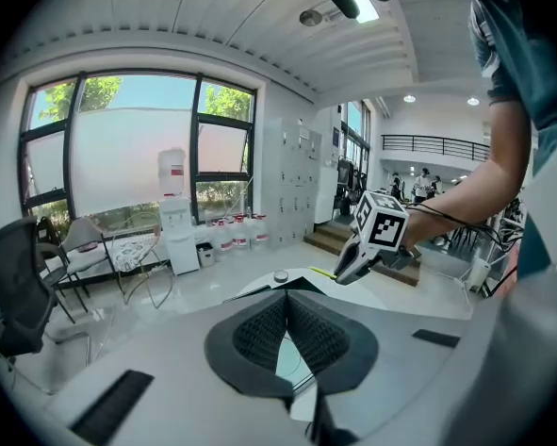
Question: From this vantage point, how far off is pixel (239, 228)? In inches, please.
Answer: around 81.9 inches

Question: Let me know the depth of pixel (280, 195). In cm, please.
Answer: around 211.3 centimeters

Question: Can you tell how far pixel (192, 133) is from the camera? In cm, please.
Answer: around 174.0 centimeters

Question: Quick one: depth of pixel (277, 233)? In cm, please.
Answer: around 227.0 centimeters

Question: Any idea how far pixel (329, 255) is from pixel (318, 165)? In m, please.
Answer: around 1.644 meters

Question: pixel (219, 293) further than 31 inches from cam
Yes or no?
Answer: yes

